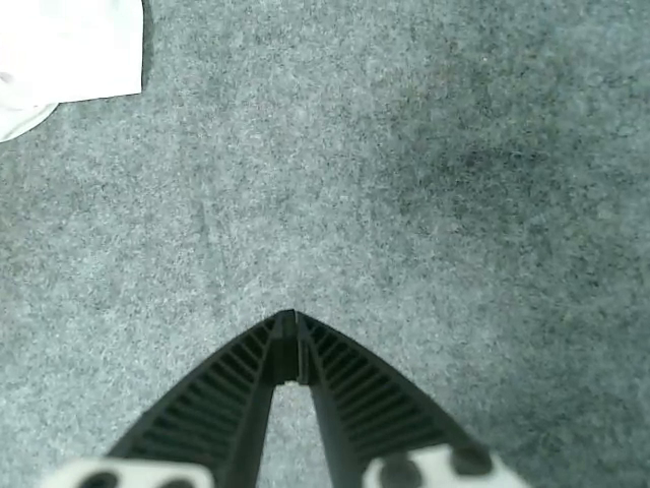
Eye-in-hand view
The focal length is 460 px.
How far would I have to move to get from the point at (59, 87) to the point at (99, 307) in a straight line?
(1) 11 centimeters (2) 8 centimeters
(1)
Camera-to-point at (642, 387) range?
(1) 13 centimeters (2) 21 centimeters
(2)
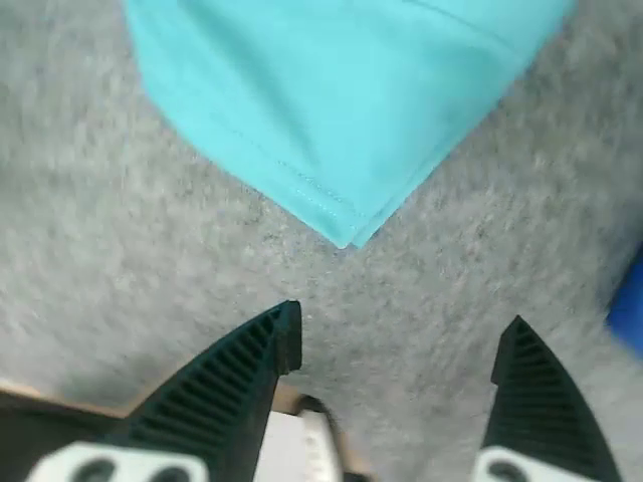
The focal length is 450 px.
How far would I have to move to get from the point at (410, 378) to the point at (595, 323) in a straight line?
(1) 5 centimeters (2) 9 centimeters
(2)
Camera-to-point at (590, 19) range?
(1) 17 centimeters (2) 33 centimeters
(1)
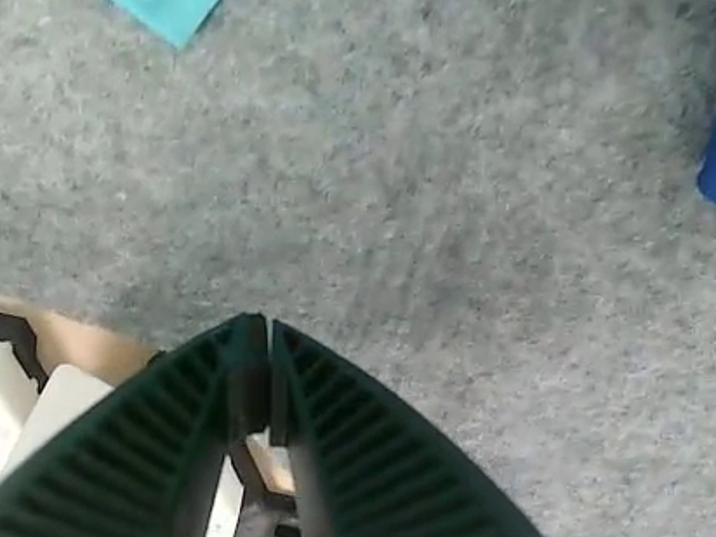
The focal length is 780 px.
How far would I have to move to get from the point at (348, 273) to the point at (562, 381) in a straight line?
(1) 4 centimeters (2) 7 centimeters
(2)
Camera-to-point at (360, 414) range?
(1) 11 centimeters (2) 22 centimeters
(1)
